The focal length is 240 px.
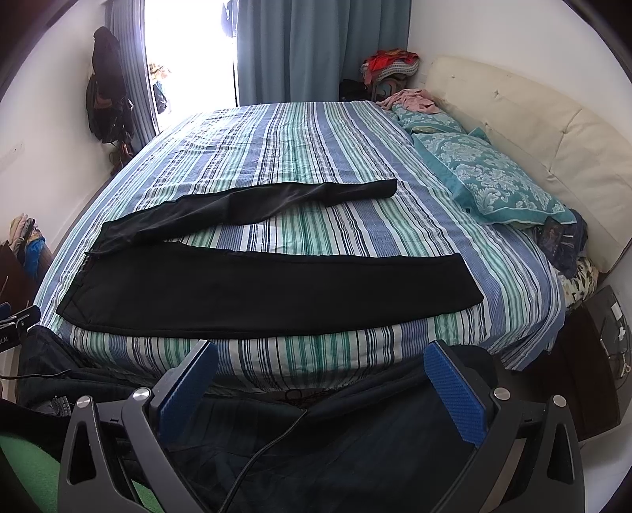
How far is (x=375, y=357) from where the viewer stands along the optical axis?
0.36 meters

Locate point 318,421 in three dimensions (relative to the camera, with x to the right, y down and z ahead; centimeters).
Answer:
(0.0, 19.4, 26.9)

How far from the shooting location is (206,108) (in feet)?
7.99

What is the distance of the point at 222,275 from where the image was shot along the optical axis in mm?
421

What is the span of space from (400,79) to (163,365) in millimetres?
2708

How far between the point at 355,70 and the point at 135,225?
100.14 inches

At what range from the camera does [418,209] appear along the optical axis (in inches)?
24.24

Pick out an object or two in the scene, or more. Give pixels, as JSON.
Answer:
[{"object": "cream headboard", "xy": [553, 130]}, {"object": "cable", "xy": [269, 446]}]

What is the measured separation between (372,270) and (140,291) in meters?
0.45

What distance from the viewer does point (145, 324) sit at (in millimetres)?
338

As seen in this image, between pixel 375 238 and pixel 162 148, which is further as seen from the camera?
pixel 162 148

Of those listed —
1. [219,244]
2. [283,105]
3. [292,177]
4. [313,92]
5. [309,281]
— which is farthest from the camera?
[313,92]

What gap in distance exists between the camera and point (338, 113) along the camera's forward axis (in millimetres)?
1267

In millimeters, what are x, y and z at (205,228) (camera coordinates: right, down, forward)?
(-266, -100, 520)

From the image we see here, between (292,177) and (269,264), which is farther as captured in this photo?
(292,177)

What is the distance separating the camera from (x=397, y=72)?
1632mm

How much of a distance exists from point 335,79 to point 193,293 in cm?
239.9

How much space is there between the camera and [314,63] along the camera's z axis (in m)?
1.68
